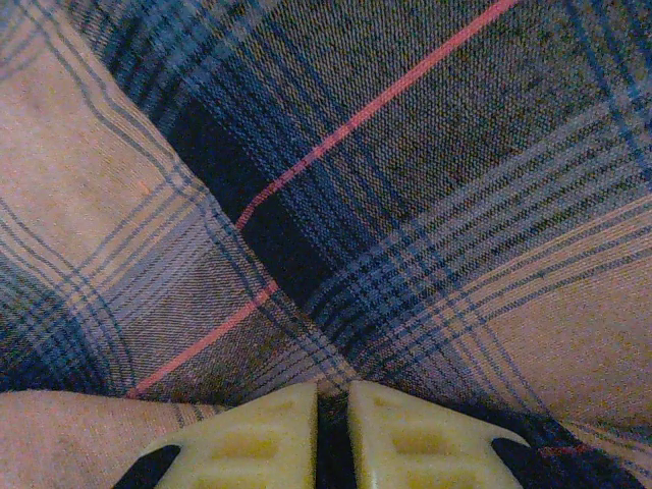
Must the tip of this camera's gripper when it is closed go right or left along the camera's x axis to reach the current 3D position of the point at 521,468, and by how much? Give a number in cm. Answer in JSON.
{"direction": "right", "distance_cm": 2.6}

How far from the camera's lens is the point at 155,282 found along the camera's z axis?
0.090m

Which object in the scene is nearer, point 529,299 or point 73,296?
point 529,299

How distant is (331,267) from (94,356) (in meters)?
0.068

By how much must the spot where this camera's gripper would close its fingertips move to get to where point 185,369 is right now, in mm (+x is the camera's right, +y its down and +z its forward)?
(-35, -7, 0)

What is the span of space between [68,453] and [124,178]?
0.213 ft

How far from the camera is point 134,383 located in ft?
0.318

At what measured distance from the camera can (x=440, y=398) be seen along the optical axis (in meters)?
0.085

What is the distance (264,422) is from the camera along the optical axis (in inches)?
2.80

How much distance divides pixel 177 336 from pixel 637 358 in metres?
0.095

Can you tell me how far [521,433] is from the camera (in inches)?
3.12

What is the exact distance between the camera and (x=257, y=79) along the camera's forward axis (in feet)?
0.227

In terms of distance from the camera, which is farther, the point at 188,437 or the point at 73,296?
the point at 73,296

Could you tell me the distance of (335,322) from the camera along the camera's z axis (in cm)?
8.2

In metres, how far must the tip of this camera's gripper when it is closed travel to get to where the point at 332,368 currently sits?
0.012

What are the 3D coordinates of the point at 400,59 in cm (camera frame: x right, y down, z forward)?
(1.2, -3.0, 6.4)

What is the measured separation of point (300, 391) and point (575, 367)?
5.5cm

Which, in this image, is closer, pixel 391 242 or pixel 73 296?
pixel 391 242

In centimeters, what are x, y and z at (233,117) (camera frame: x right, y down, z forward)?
(-1.7, -2.3, 7.2)

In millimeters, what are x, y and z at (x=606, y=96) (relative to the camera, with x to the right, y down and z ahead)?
(43, -23, 61)

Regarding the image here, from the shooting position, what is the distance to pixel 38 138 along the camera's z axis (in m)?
0.080

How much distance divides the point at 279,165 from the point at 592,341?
6.7cm

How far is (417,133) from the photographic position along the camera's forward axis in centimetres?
6.6

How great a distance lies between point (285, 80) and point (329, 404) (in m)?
0.065
